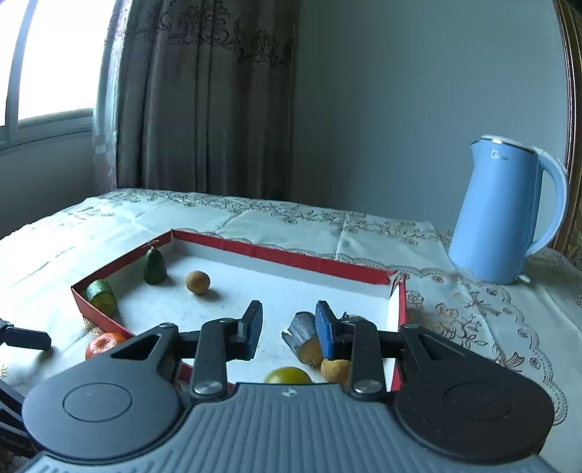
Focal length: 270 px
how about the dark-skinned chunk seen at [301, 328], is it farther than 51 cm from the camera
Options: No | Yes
No
